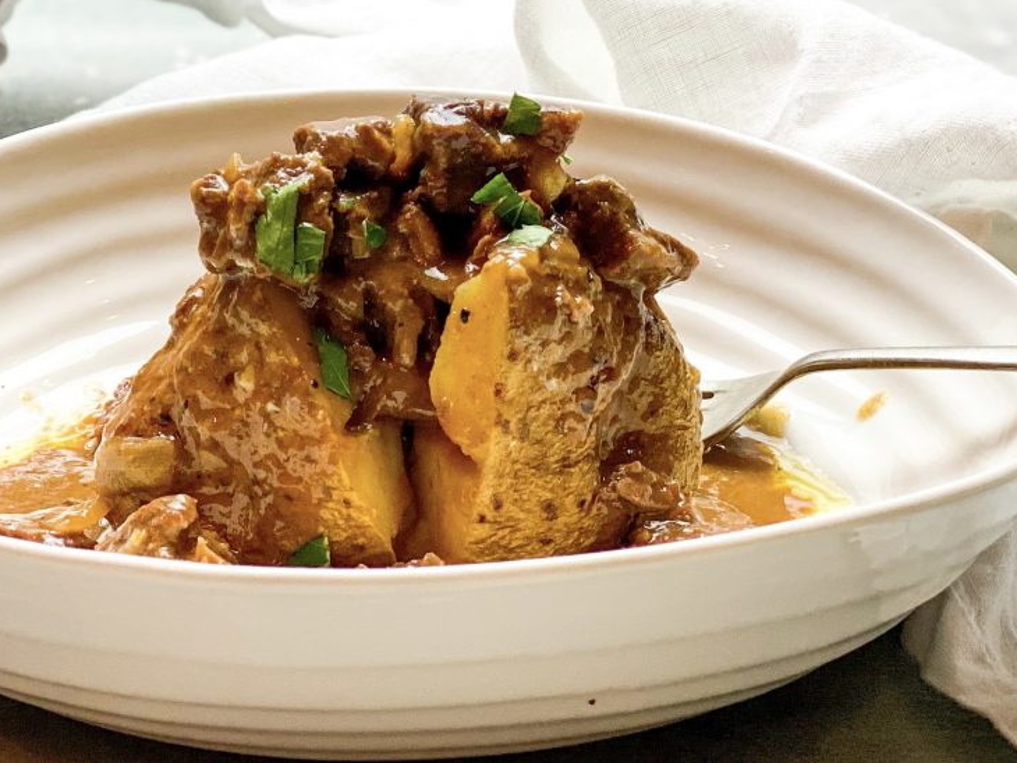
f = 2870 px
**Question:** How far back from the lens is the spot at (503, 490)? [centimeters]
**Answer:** 47.2

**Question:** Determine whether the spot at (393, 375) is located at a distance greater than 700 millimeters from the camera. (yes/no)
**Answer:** No

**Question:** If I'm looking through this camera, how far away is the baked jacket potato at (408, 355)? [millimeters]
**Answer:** 478

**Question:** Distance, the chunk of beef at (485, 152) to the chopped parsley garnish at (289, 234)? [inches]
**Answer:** 1.5

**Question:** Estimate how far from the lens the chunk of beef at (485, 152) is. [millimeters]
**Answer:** 489

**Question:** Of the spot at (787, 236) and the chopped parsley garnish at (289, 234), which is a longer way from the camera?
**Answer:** spot at (787, 236)

